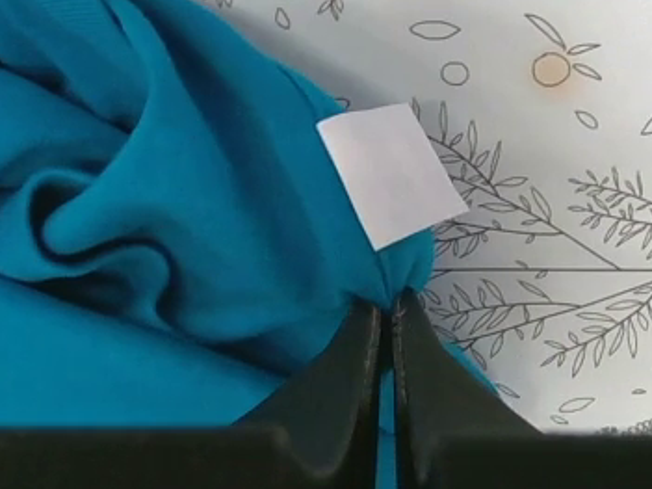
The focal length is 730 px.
The camera is separated from pixel (x=411, y=118) by 154 mm.
Looking at pixel (x=604, y=305) and pixel (x=47, y=6), what sits nearer the lens is pixel (x=47, y=6).
Relative to the camera, pixel (x=595, y=395) sits at a depth of 184 mm.
The distance between the lens and pixel (x=0, y=222) is 166 mm.
Pixel (x=4, y=38) lies at roughly 160 mm from the camera.
From the viewpoint of this photo, pixel (x=318, y=82) is 177 mm away.
In the real scene, pixel (x=604, y=305) and pixel (x=0, y=222) are separated by 142 mm, point to point.
